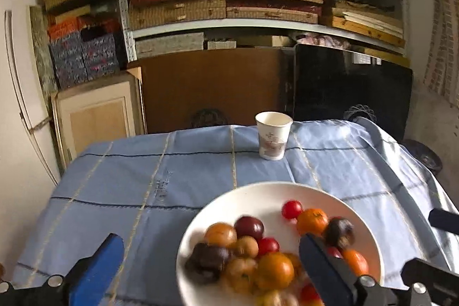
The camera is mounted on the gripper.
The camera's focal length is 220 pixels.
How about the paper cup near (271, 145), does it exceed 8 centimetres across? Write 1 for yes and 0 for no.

0

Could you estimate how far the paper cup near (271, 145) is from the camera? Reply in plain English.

The camera is separated from the paper cup near (271, 145) by 41.2 centimetres.

